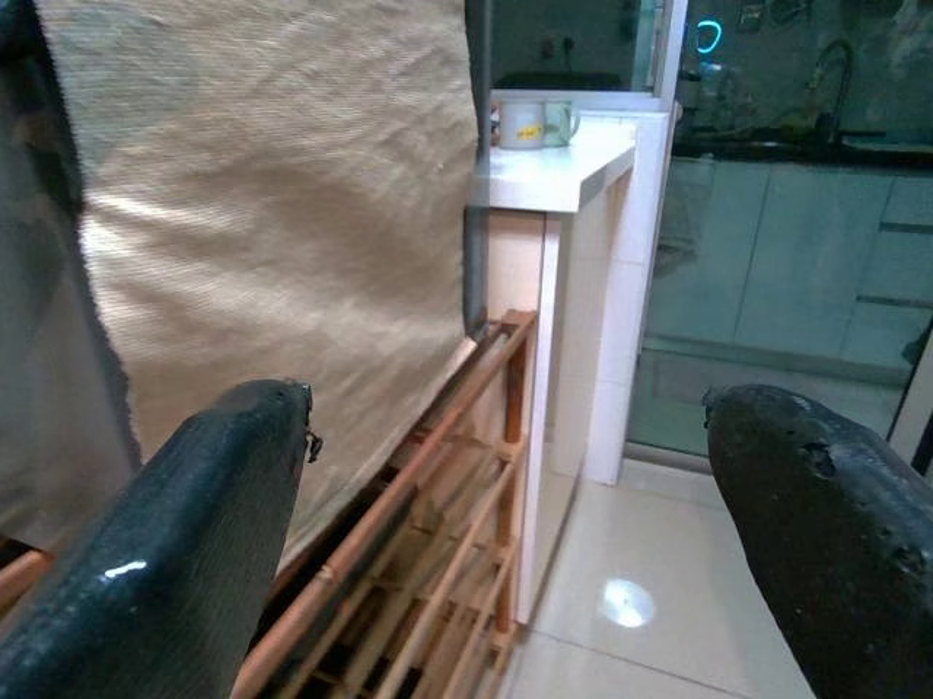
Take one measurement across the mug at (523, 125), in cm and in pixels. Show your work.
True size ≈ 7.1 cm
Edge pixels: (500, 125), (544, 125)
Size in pixels = 544 - 500 = 44 px
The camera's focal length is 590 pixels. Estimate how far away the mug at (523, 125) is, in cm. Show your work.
Distance from the camera = focal length · true size / size in pixels = 590 · 7.1 / 44 = 95.2 cm
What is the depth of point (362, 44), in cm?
30.0
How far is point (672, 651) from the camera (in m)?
0.904
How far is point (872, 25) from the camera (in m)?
1.040
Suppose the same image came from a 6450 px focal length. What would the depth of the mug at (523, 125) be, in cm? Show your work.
Distance from the camera = focal length · true size / size in pixels = 6450 · 7.1 / 44 = 1040.8 cm
